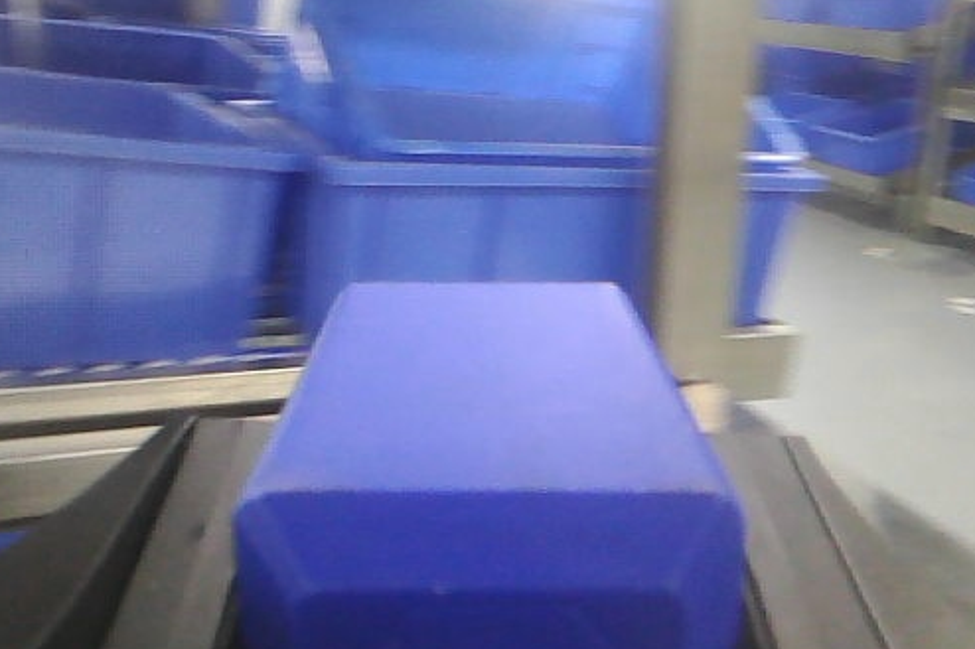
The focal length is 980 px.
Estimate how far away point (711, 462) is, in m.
0.083
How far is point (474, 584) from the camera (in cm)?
7.6
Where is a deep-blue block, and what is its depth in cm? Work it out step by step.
Pixel: (484, 586)
Opposite edges: (237, 541), (743, 541)
Span in pixels = 743 - 237 = 506 px
Physical span: about 4.1 cm
Distance = focal length * physical span / span in pixels = 980 * 4.1 / 506 = 7.9 cm
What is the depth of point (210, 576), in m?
0.087
